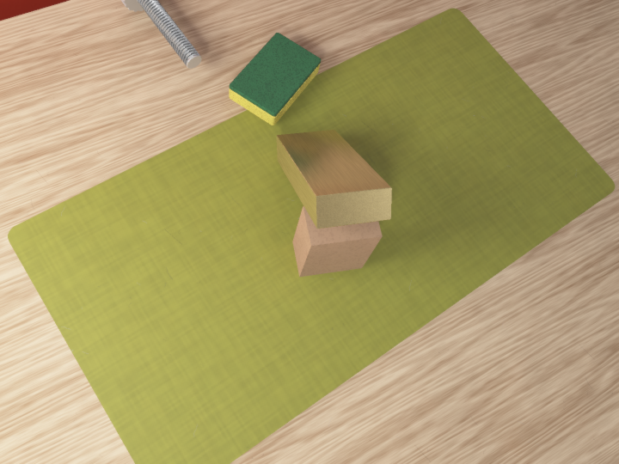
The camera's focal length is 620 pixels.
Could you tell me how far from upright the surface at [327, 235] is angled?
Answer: 90°
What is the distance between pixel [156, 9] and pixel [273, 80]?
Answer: 15.5 cm
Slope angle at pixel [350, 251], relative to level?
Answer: 90°
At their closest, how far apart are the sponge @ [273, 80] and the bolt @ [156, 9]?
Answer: 4.4 cm
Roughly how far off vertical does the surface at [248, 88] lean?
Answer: 90°
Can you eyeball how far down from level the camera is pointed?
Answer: 66°
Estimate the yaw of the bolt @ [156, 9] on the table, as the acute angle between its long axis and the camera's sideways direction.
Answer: 54°
